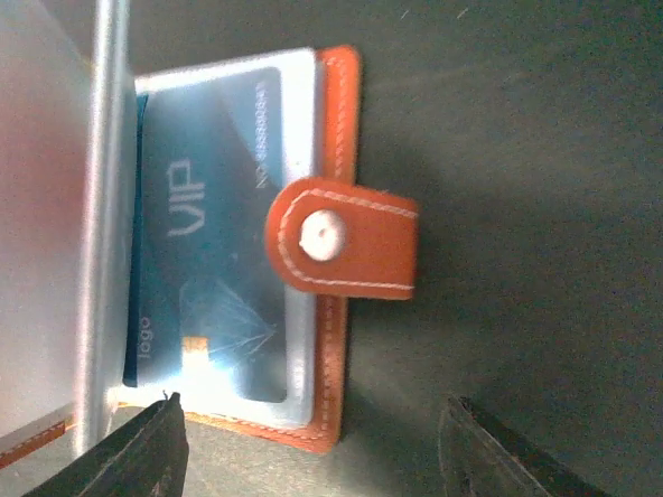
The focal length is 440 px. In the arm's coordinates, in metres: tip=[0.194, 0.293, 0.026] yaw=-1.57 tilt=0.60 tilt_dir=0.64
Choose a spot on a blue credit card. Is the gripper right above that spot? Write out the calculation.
Blue credit card: at (211, 224)
Where the gripper would land: (334, 405)
Gap right in the image ≈ -0.030 m
Gap up in the image ≈ 0.046 m
Image right, in the arm's axes = (cos(yaw), sin(yaw)) = (cos(-1.57), sin(-1.57)) = (0.001, -1.000)
Image up, in the arm's axes = (-sin(yaw), cos(yaw)) = (1.000, 0.001)
Move = gap right × image right + gap up × image up = -0.030 × (0.001, -1.000) + 0.046 × (1.000, 0.001) = (0.046, 0.030) m
New position = tip + move = (0.194, 0.293) + (0.046, 0.030) = (0.240, 0.323) m
Distance to move = √(0.046² + 0.030²) = 0.055 m
Lined up (within 0.02 m)? 0.055 ≥ 0.02, so no
